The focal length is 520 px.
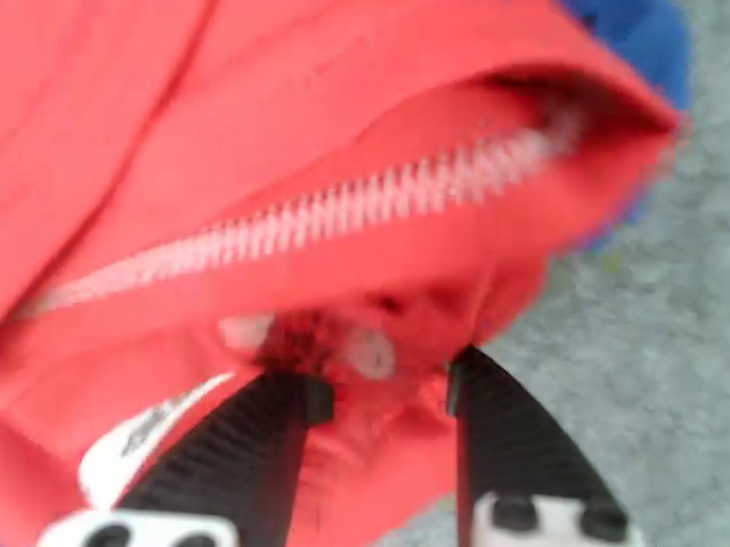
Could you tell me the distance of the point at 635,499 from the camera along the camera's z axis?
0.175 metres

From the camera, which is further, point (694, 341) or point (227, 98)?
point (694, 341)

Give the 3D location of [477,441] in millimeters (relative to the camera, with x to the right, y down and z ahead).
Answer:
(22, 31, 93)

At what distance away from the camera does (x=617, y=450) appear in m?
0.164

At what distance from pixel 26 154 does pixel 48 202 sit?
0.036 feet

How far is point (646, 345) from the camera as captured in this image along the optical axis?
14.8cm

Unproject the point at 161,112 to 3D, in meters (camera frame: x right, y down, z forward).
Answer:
(-0.037, -0.030, 0.098)

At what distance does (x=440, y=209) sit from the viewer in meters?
0.089

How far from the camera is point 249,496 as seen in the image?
8.2 centimetres

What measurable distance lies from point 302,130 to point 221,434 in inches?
2.29

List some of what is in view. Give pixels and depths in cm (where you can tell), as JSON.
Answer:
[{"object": "blue shirt", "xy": [639, 34]}, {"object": "red shirt", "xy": [343, 171], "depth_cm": 9.3}]

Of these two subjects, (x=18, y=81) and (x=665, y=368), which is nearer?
(x=18, y=81)

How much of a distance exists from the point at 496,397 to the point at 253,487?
5.2cm

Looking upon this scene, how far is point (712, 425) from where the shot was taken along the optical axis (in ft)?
0.525

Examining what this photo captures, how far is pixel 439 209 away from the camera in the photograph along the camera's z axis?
0.089 m

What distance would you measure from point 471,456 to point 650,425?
3.98 inches

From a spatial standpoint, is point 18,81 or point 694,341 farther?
point 694,341

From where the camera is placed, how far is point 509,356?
0.151 m
